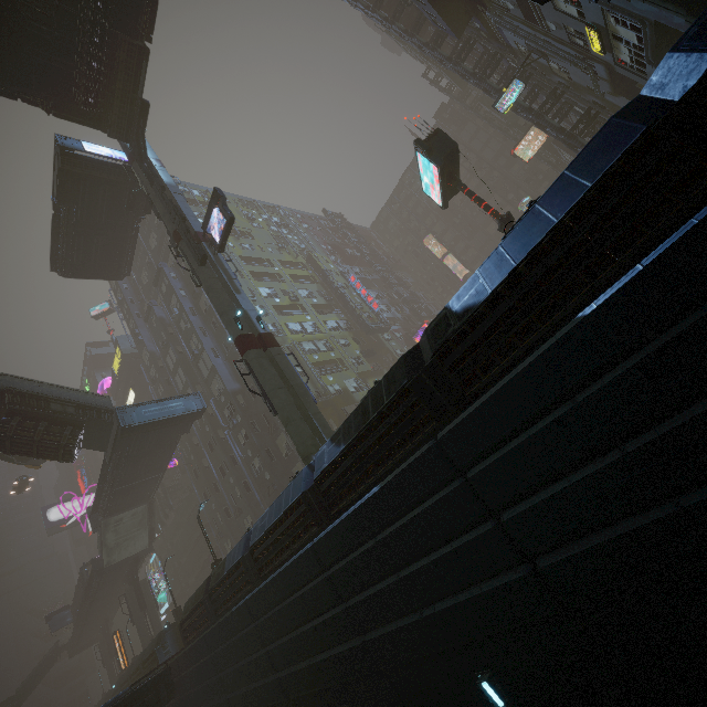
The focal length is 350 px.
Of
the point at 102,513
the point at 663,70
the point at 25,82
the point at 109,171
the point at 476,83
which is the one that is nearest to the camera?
the point at 663,70

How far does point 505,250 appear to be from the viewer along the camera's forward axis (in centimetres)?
705

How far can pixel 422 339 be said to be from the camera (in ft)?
29.0

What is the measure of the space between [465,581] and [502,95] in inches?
1156

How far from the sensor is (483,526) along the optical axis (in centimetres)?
711

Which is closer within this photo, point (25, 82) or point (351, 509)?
point (351, 509)

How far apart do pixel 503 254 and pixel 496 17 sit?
23742 millimetres

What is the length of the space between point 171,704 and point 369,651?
72.5 feet

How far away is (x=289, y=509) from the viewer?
12227 millimetres

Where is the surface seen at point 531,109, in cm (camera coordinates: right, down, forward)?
(1311, -1790, 2598)

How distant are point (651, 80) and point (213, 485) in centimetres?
4309

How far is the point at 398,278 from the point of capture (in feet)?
203

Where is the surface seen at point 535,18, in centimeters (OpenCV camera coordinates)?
(1012, -1867, 1969)

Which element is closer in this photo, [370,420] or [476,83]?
[370,420]

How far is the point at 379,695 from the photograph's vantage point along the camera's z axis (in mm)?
9859

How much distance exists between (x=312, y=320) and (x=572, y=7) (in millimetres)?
33056

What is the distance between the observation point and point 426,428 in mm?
8180

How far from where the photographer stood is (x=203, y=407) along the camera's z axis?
28.2m

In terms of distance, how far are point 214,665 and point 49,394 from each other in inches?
745

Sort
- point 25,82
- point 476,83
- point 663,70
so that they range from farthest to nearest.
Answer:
point 476,83
point 25,82
point 663,70

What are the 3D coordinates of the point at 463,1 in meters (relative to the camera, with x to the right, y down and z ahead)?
(7.48, -23.93, 24.05)

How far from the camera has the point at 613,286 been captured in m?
5.30

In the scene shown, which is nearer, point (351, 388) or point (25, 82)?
point (25, 82)
